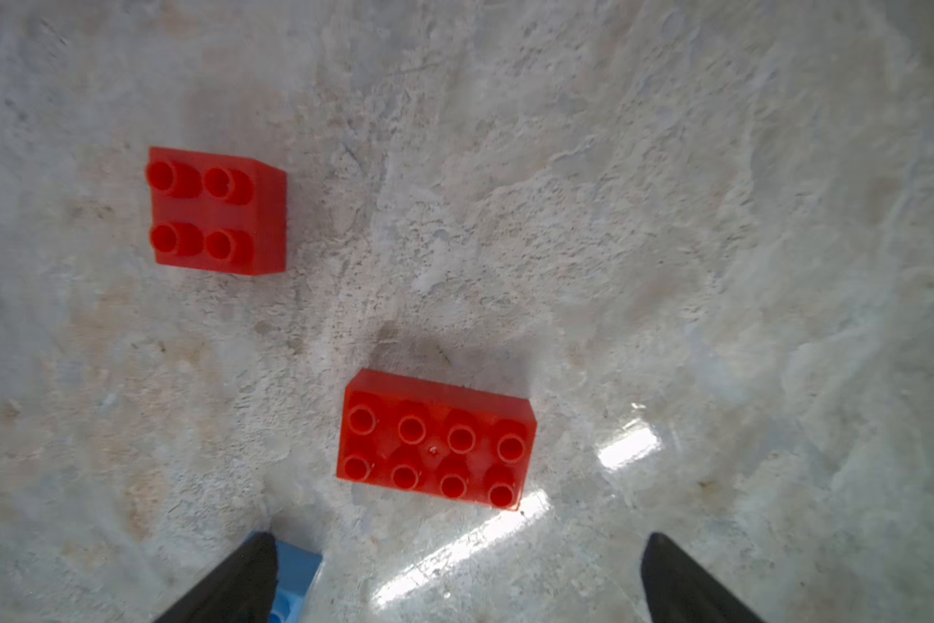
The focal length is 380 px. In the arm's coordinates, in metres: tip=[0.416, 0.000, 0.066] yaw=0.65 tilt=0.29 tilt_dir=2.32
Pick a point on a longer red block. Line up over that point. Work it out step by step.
Longer red block: at (434, 439)
Going straight down, the gripper lands at: (472, 482)
Error right in the picture ≈ -0.013 m
Error up in the picture ≈ 0.013 m
Picture right, in the arm's axes = (cos(yaw), sin(yaw)) = (cos(0.65), sin(0.65)) = (0.796, 0.605)
Picture up, in the arm's axes = (-sin(yaw), cos(yaw)) = (-0.605, 0.796)
Move = error right × picture right + error up × picture up = -0.013 × (0.796, 0.605) + 0.013 × (-0.605, 0.796) = (-0.018, 0.002) m
Goal = tip + move = (0.416, 0.000) + (-0.018, 0.002) = (0.398, 0.002) m
Distance to move = √((-0.018)² + 0.002²) = 0.018 m
Lined up already (within 0.02 m)? 0.018 < 0.02, so yes
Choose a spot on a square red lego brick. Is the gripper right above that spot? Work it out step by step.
Square red lego brick: at (217, 195)
Going straight down, the gripper lands at: (472, 482)
Error right in the picture ≈ -0.075 m
Error up in the picture ≈ 0.085 m
Picture right, in the arm's axes = (cos(yaw), sin(yaw)) = (cos(0.65), sin(0.65)) = (0.796, 0.605)
Picture up, in the arm's axes = (-sin(yaw), cos(yaw)) = (-0.605, 0.796)
Move = error right × picture right + error up × picture up = -0.075 × (0.796, 0.605) + 0.085 × (-0.605, 0.796) = (-0.111, 0.022) m
Goal = tip + move = (0.416, 0.000) + (-0.111, 0.022) = (0.305, 0.022) m
Distance to move = √((-0.111)² + 0.022²) = 0.113 m
Lined up (within 0.02 m)? 0.113 ≥ 0.02, so no
